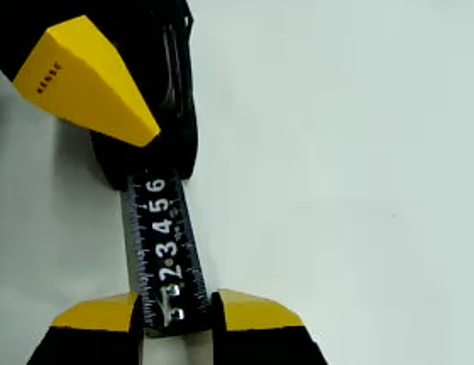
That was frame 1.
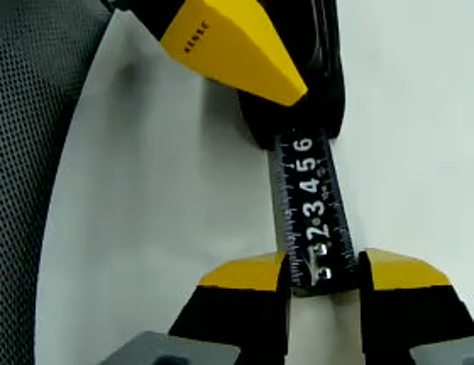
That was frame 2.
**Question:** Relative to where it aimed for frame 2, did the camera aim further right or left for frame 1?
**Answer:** right

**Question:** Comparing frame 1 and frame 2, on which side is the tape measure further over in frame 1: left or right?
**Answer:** left

